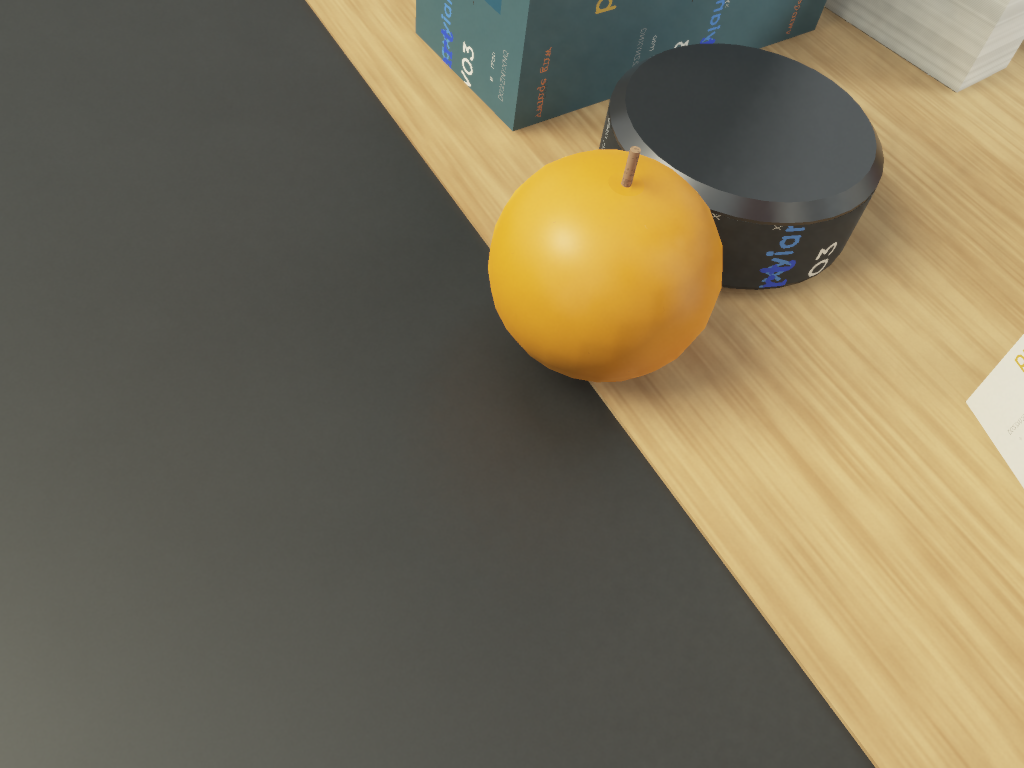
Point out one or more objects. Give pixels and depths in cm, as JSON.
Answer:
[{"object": "can", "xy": [754, 153], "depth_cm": 26.3}]

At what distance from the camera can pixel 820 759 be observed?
195mm

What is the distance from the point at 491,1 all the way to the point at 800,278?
0.132 metres

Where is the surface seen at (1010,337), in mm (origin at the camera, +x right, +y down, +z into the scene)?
(153, -14, 278)

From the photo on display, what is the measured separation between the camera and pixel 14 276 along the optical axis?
25.2 centimetres

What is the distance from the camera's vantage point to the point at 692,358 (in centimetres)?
25.9

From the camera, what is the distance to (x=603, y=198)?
212 mm

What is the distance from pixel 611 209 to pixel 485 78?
0.125 metres

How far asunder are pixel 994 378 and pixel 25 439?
9.95 inches

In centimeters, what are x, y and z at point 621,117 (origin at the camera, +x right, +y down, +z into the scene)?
(3.3, -7.9, 26.9)

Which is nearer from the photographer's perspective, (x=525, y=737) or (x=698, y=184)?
(x=525, y=737)

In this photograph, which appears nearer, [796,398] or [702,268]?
[702,268]

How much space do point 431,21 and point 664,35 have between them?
84mm

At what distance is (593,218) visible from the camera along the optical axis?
21.0cm

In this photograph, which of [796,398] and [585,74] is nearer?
[796,398]

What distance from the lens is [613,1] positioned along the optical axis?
29.5 centimetres

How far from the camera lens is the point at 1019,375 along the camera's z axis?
0.783 ft

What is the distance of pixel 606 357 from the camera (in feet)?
0.721
